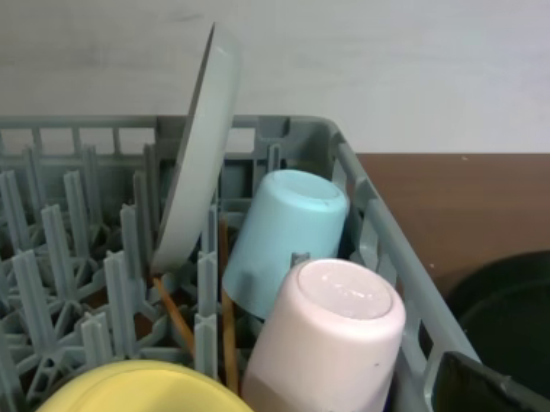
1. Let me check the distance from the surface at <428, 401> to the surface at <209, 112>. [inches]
6.9 in.
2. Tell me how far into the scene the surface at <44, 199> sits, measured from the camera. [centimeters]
41.4 cm.
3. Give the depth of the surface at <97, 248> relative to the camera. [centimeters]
38.9 cm.
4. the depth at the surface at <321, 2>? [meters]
0.549 m.
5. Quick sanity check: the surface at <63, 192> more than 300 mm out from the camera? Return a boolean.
True
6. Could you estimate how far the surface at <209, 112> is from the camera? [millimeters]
253 mm.
